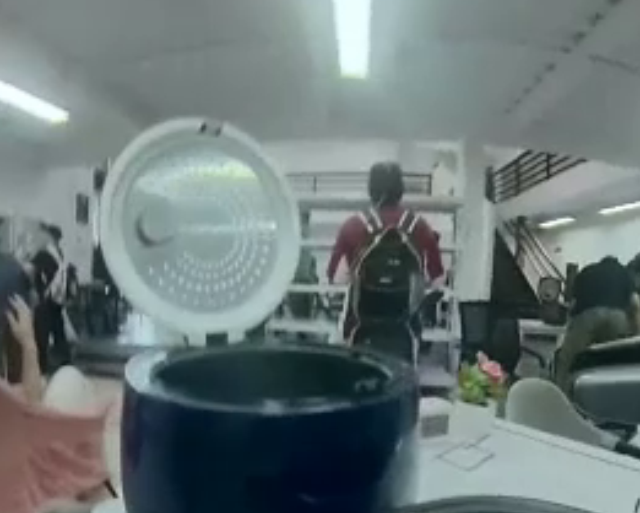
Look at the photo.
**Question:** For this image, determine the depth of the spot at pixel (8,207). (Unit: m) A rough figure will do. Return JSON.
**Answer:** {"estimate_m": 3.6}

**Question:** Estimate depth: the spot at pixel (290,111). (Unit: m) A rough figure will do. Return JSON.
**Answer:** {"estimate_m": 3.8}

**Question:** I want to know how far the spot at pixel (50,38) is from the camera. (Unit: m) A rough figure will do. Return JSON.
**Answer:** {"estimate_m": 2.3}

**Question:** is the spot at pixel (361,96) closer than 7 metres to the camera
Return JSON.
**Answer:** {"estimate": true}

**Question:** For this image, determine the depth of the spot at pixel (1,119). (Unit: m) A rough figure will do. Return JSON.
**Answer:** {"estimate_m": 3.2}

**Question:** Has the spot at pixel (236,504) got more than 0.3 metres of space between it and the camera? Return JSON.
**Answer:** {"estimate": false}

**Question:** I need the actual distance from the spot at pixel (361,96) to the spot at pixel (50,38), not the on-screen one. (Unit: m) A rough figure will do. Return JSON.
**Answer:** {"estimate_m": 2.6}

